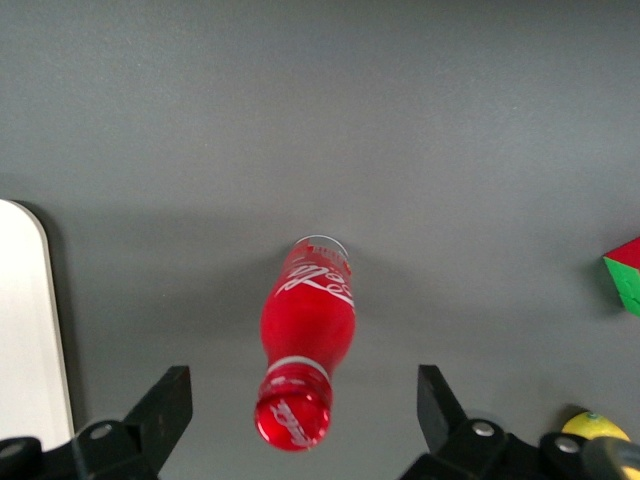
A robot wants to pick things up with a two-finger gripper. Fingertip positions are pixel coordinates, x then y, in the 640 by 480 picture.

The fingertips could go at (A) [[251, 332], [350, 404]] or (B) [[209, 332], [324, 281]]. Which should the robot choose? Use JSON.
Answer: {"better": "A", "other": "misses"}

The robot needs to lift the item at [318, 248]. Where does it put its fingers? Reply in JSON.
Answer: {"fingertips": [[240, 351], [359, 363]]}

